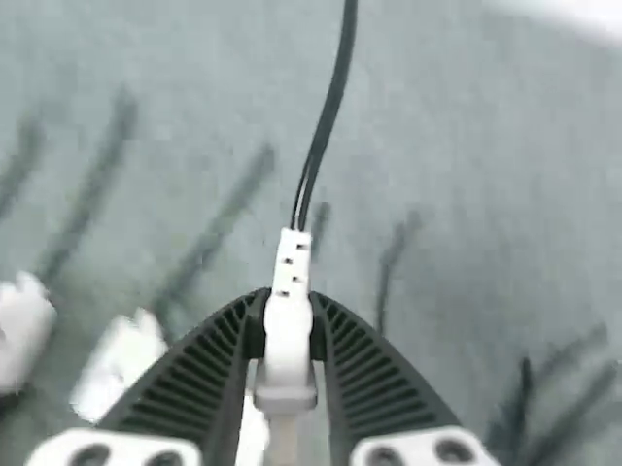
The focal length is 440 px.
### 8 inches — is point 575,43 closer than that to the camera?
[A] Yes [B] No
B

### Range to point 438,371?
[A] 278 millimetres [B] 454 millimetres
A

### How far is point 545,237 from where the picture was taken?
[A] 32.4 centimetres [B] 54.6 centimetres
A

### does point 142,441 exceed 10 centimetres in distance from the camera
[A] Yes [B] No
B

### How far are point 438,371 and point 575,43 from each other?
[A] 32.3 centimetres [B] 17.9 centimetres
A

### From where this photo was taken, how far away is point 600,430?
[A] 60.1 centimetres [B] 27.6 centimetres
B

